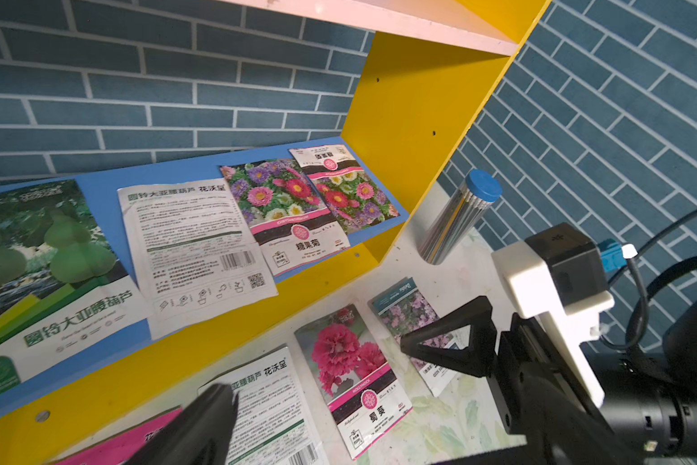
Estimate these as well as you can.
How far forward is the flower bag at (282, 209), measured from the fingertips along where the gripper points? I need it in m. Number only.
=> 0.290
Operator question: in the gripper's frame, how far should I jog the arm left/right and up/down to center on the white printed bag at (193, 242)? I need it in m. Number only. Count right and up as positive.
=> -0.192, -0.081
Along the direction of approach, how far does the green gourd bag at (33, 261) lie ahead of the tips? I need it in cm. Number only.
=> 14.7
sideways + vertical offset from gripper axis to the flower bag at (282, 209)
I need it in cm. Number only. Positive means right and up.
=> -12.2, -8.5
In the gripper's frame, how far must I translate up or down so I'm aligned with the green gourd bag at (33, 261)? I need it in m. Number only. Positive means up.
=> -0.058
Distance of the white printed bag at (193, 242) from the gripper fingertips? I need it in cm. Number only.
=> 29.5
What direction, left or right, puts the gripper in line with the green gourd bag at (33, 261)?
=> left
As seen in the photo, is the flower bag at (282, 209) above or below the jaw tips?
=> above
